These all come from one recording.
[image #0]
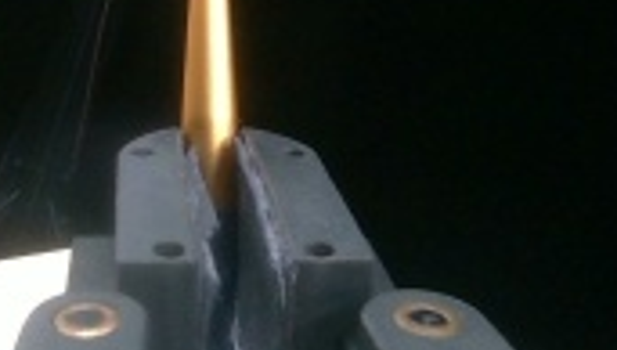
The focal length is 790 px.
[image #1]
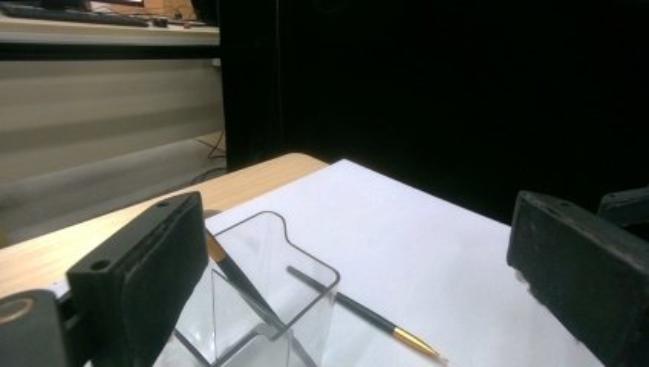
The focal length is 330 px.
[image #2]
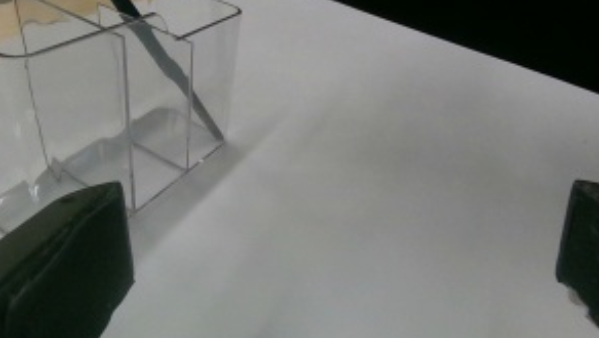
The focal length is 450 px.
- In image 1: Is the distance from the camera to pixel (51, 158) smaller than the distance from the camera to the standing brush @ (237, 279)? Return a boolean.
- False
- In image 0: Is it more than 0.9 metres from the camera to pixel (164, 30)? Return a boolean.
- True
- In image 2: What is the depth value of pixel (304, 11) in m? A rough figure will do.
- 0.5 metres
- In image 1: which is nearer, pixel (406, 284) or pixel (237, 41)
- Pixel (406, 284)
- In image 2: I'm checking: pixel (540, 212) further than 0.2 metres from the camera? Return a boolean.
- True
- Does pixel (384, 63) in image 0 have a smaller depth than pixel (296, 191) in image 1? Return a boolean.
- False
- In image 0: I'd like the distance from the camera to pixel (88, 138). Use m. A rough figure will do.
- 1.4 metres
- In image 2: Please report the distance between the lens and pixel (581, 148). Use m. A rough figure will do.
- 0.4 metres
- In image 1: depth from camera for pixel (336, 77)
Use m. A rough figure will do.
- 1.2 metres
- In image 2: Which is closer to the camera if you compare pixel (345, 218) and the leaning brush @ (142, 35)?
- The leaning brush @ (142, 35)
